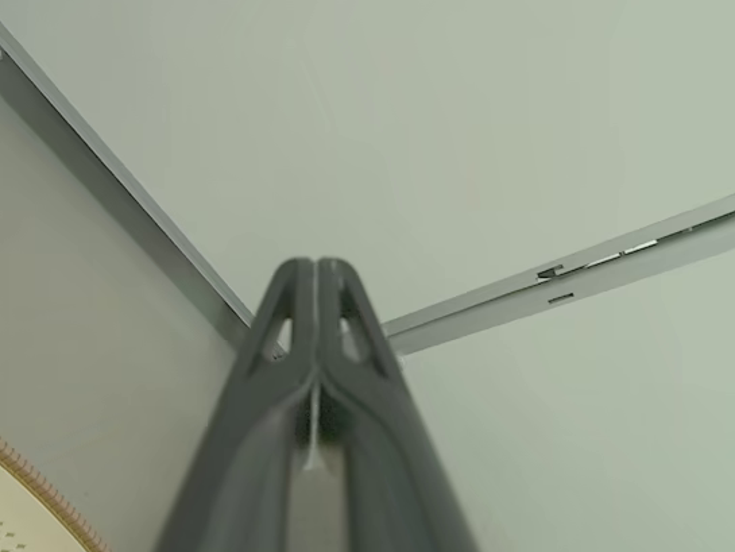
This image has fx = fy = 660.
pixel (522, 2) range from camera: 66.4 centimeters
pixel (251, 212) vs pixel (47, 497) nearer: Pixel (47, 497)
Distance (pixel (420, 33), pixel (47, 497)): 54.7 centimeters
